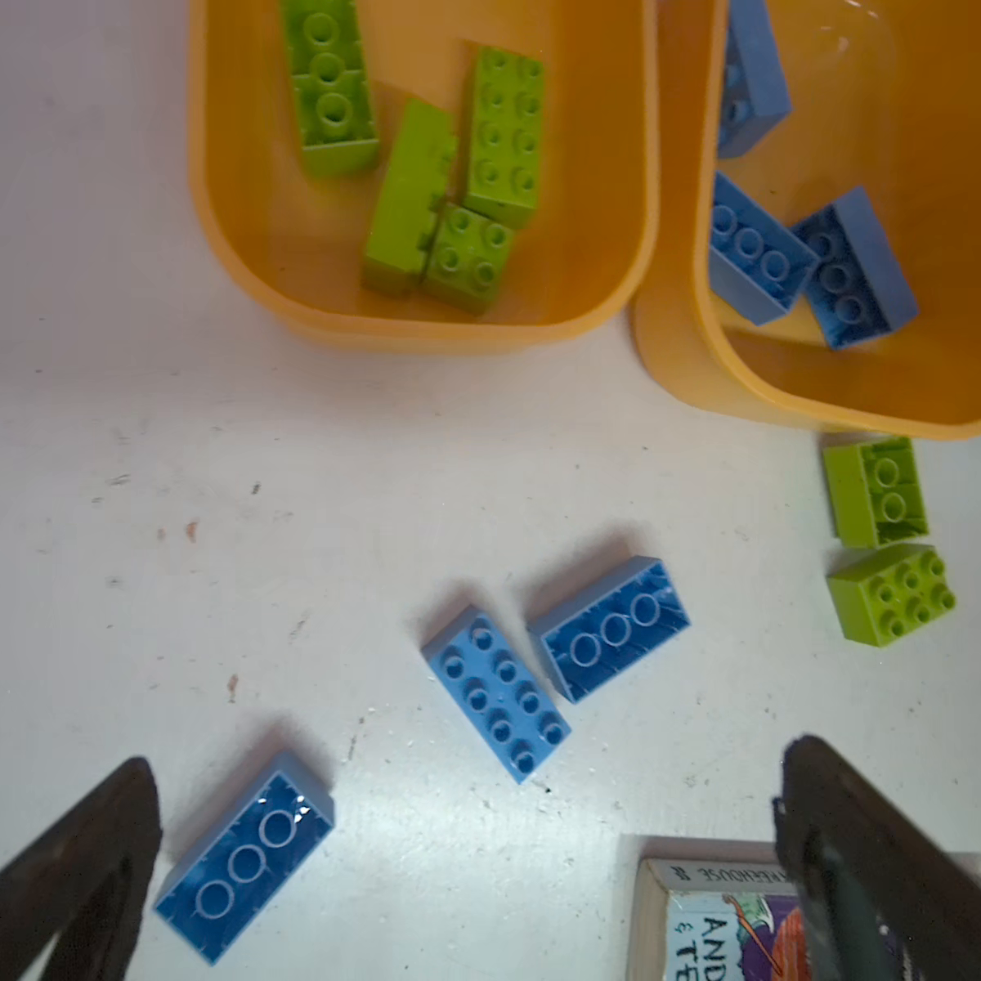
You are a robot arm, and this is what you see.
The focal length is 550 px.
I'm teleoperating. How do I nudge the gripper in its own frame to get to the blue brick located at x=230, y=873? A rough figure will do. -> Left by 0.07 metres / down by 0.13 metres / forward by 0.06 metres.
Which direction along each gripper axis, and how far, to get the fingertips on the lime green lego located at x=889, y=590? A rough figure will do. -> Right by 0.23 metres / down by 0.07 metres / forward by 0.15 metres.
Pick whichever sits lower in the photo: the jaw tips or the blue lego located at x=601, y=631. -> The jaw tips.
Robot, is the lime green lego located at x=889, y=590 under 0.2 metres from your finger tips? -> No.
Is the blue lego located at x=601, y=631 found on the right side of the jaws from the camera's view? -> Yes.
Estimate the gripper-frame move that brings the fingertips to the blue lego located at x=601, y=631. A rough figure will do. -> Right by 0.08 metres / down by 0.07 metres / forward by 0.12 metres.
